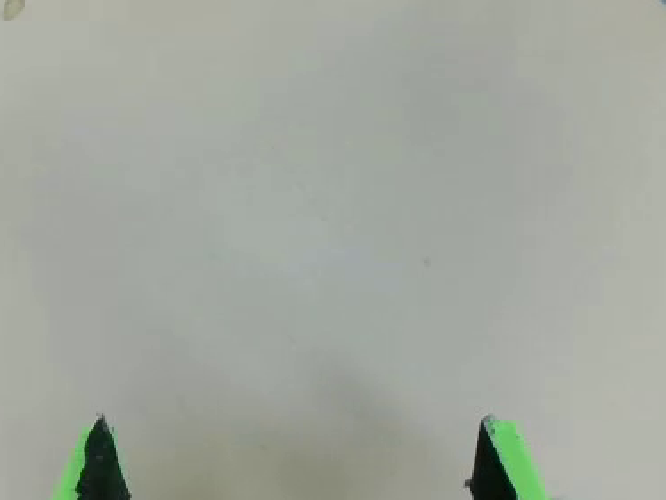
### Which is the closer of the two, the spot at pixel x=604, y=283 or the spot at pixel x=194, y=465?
spot at pixel x=194, y=465

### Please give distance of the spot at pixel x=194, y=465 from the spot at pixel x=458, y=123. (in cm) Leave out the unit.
18.4

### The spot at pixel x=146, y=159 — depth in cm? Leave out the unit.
25.3

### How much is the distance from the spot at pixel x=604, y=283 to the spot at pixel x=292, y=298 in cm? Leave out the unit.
14.7

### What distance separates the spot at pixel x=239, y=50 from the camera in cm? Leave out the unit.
26.9

